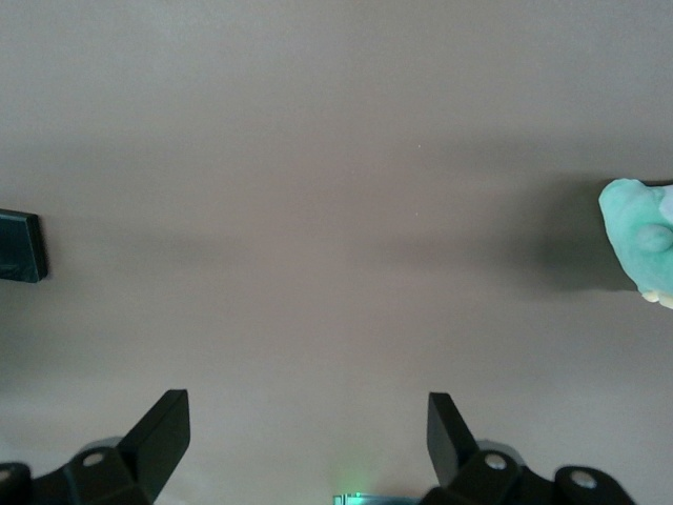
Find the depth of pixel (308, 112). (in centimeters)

38.7 centimeters

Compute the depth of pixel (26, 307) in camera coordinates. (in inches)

19.9 inches

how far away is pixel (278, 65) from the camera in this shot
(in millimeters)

372 millimeters

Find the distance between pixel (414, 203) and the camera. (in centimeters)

41.7 centimeters

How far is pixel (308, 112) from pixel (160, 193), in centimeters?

18.1 centimeters

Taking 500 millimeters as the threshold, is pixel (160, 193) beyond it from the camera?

No

